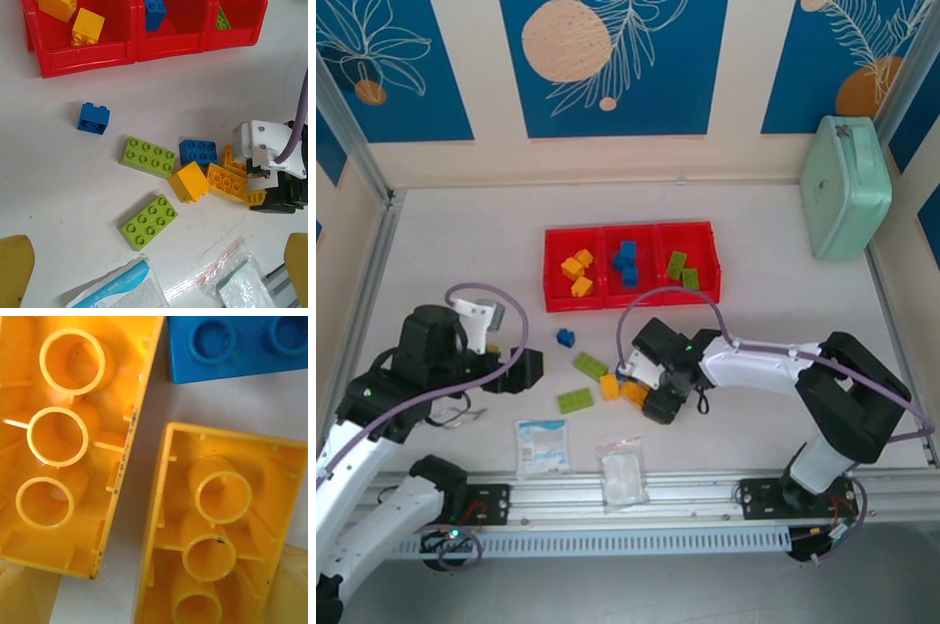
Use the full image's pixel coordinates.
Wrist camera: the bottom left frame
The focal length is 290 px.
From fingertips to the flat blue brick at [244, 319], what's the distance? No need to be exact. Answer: 7cm.
